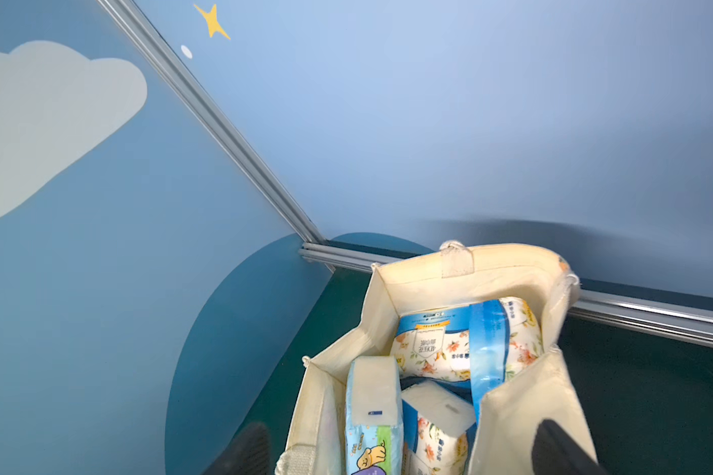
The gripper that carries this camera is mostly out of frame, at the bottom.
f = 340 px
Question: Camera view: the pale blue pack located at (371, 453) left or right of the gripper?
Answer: left

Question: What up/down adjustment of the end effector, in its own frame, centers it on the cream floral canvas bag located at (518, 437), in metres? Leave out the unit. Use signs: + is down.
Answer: 0.166

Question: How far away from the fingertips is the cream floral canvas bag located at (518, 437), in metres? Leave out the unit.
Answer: 0.232

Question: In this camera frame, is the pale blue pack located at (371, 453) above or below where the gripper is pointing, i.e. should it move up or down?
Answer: down

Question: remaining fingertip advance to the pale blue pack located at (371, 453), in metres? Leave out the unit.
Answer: 0.161

